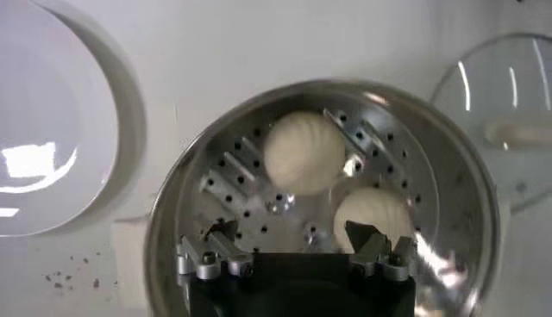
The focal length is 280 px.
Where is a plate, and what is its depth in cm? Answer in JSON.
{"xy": [58, 111], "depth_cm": 38.5}
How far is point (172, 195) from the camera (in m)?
0.237
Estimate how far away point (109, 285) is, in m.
0.445
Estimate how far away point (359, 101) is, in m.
0.272
